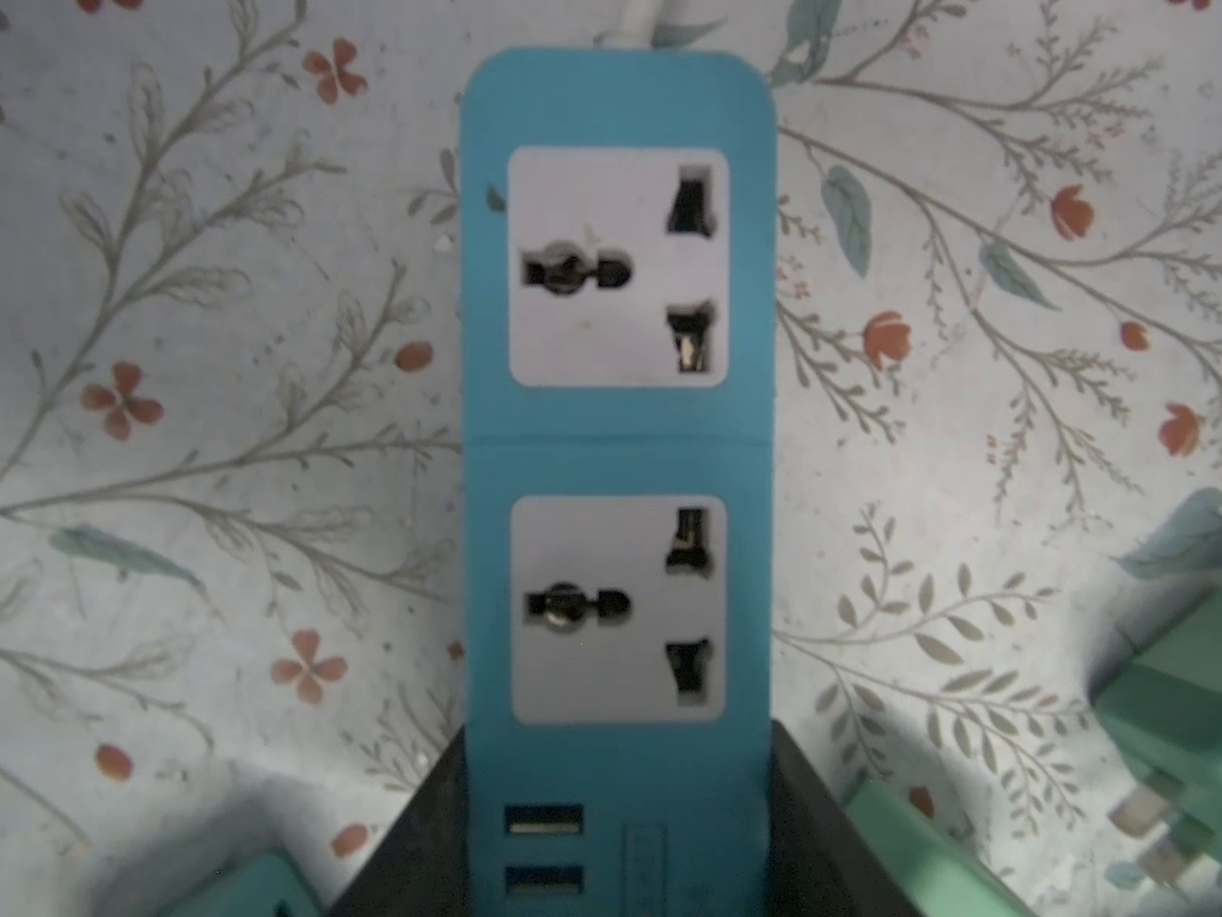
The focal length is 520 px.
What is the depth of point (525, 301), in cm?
7.9
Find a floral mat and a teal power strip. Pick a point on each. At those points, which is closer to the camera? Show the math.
Floral mat: at (162, 476), depth ≈ 10.5 cm
Teal power strip: at (619, 429), depth ≈ 8.1 cm
Comparison: 8.1 < 10.5
Closer: teal power strip
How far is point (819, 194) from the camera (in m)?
0.115
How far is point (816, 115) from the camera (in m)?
0.114
